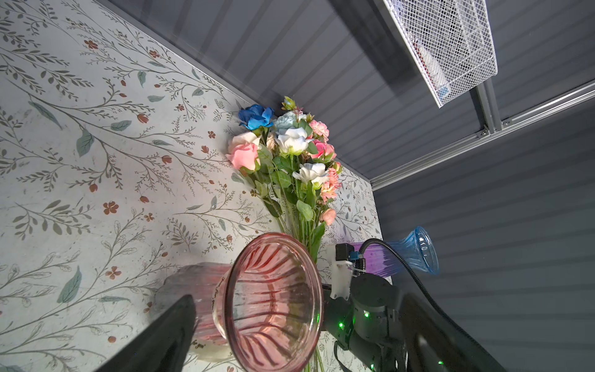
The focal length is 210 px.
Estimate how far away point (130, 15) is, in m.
0.422
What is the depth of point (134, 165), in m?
0.317
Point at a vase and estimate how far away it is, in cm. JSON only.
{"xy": [416, 250], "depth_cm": 44.4}
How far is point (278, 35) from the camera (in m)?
0.461
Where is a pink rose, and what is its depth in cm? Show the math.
Position in the image: (242, 157)
Edges: (241, 167), (242, 144)
Size in the image = √((242 - 241)² + (167 - 144)²) = 23 px
Physical size ≈ 4.3 cm
Distance from the camera = focal length × physical size / size in the image = 210 × 4.3 / 23 = 39.3 cm
